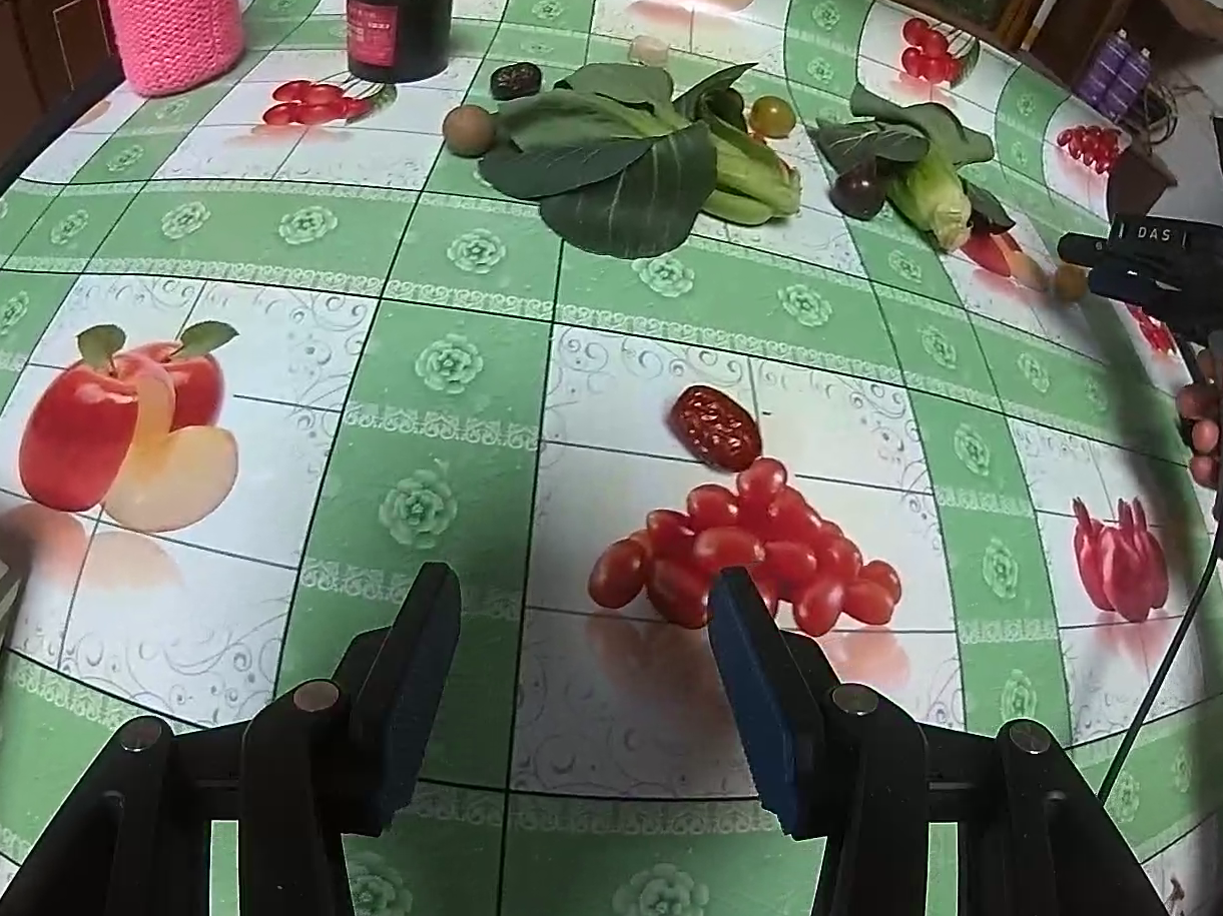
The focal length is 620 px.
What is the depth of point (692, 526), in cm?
17.0
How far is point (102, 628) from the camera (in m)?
0.12
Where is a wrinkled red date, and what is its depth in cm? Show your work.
Position in the image: (715, 425)
Opposite edges: (678, 395), (752, 463)
Size in the image = √((752 − 678)² + (463 − 395)²) = 100 px
Physical size ≈ 2.9 cm
Depth = focal length × physical size / size in the image = 620 × 2.9 / 100 = 18.0 cm
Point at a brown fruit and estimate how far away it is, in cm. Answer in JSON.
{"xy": [472, 129], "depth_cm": 23.3}
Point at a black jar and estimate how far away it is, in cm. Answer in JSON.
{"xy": [397, 14], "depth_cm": 24.3}
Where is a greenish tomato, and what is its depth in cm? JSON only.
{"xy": [772, 114], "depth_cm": 29.3}
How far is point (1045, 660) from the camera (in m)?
0.16
